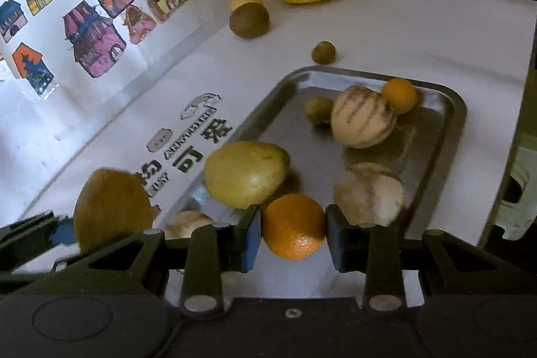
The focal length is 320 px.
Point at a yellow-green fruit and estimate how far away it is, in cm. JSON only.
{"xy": [244, 173], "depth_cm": 23.0}
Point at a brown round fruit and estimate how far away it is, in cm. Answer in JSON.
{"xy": [248, 22], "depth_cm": 44.9}
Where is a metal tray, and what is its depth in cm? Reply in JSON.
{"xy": [419, 149], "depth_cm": 24.5}
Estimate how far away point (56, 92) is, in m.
0.353
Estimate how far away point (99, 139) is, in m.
0.416
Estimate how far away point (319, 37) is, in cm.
41.5
